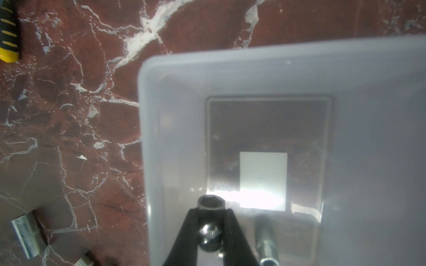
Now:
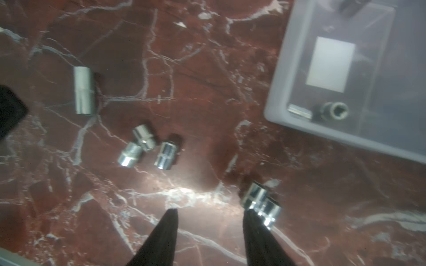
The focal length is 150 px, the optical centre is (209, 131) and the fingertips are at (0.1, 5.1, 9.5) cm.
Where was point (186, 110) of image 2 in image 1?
[112, 236]
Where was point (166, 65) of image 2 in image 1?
[83, 198]
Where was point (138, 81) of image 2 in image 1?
[67, 214]
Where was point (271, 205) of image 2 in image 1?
out of view
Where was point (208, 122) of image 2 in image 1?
[134, 245]
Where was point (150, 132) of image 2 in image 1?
[88, 263]
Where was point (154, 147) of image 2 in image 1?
out of view
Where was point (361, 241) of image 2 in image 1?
out of view
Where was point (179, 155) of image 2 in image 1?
out of view
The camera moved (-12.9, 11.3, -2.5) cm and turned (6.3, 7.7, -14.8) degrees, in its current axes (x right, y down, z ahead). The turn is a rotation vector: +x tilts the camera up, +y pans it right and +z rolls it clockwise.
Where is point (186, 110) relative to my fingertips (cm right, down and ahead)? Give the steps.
In image 1: (112, 236)
Lens distortion: small
Without the rotation = (112, 236) rotated by (-6.3, -7.7, 14.8) degrees = (37, 240)
Disparity in x = 37 - 186 = -149 px
Pixels from centre = 37 - 209 = -172 px
Depth = (focal length * move right - pixels from centre * move ahead) / disparity = (150 * (-12.9) - (-172) * (-2.5)) / (-149) = (-1935 - 430) / (-149) = -2365 / (-149) = 15.9 cm
Right of the camera = (x - centre x) * depth / focal length = (186 - 209) * 15.9 / 150 = -2.4 cm
Down from the camera = (y - centre y) * depth / focal length = (110 - 131) * 15.9 / 150 = -2.2 cm
From the fingertips = (right, down, depth) - fingertips = (-2.4, -2.2, 15.9) - (0.1, 5.1, 9.5) = (-2.5, -7.3, 6.4) cm
If I closed now, would that point be between the fingertips? no
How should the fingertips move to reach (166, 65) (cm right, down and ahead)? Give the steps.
In image 1: (83, 198)
Lens distortion: small
Without the rotation = (83, 198) rotated by (-6.3, -7.7, 14.8) degrees = (17, 185)
Disparity in x = 17 - 166 = -149 px
Pixels from centre = 17 - 209 = -192 px
Depth = (focal length * move right - pixels from centre * move ahead) / disparity = (150 * (-12.9) - (-192) * (-2.5)) / (-149) = (-1935 - 480) / (-149) = -2415 / (-149) = 16.2 cm
Right of the camera ~ -4.6 cm
Down from the camera ~ -6.6 cm
From the fingertips = (right, down, depth) - fingertips = (-4.6, -6.6, 16.2) - (0.1, 5.1, 9.5) = (-4.7, -11.7, 6.7) cm
If I closed now, would that point be between the fingertips? no
